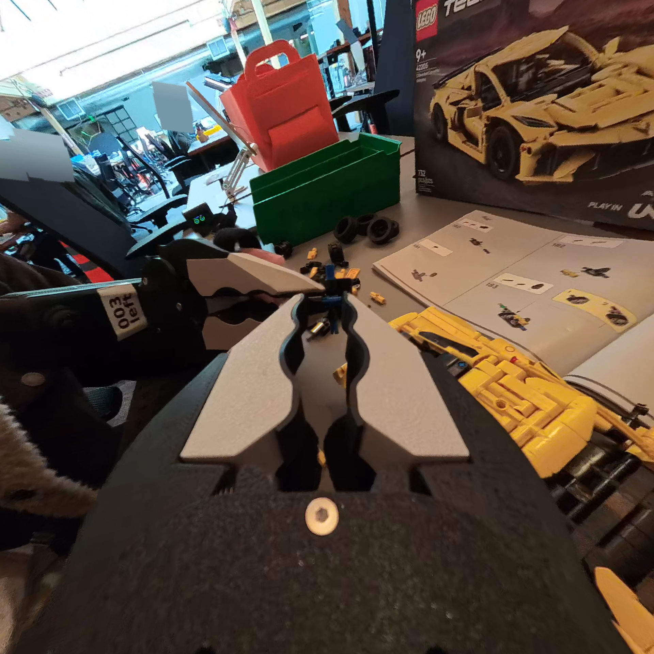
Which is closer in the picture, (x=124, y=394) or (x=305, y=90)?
(x=124, y=394)

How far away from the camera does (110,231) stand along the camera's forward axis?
1.11 meters

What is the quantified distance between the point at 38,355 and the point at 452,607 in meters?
0.21

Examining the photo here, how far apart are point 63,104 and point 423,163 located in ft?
23.23

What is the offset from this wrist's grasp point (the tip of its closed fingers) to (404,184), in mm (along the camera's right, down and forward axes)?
(170, -298, 450)

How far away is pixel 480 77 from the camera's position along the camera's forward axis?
0.35m

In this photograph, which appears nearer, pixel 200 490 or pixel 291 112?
pixel 200 490

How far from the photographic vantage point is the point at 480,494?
0.184ft

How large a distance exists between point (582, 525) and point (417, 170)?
543 millimetres

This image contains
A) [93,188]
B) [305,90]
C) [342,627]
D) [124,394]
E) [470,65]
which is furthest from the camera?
[93,188]

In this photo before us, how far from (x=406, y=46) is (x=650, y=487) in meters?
1.44

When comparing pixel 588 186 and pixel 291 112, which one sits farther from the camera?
pixel 291 112

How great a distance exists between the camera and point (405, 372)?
87 millimetres

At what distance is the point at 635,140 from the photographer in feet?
0.89

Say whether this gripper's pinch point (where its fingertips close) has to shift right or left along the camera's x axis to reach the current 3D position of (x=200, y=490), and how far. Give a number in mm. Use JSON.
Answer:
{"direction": "left", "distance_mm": 25}

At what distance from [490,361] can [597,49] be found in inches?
13.21

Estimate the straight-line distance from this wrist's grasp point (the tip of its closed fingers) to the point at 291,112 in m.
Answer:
0.98

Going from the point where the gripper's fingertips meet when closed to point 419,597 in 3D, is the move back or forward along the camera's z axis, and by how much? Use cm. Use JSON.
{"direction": "back", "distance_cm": 11.2}

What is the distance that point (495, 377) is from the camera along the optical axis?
6.68 inches

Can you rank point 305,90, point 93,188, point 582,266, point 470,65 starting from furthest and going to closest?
point 93,188 → point 305,90 → point 470,65 → point 582,266

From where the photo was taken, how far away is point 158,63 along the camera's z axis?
469.0 centimetres

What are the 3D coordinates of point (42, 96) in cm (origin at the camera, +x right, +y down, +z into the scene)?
(-466.4, -377.1, 449.6)

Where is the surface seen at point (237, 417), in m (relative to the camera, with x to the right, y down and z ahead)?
(-0.024, 0.024, 0.072)

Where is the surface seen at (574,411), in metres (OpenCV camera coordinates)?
(0.128, 0.044, 0.142)

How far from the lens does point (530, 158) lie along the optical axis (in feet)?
1.16

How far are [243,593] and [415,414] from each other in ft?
0.17

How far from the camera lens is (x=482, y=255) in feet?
1.15
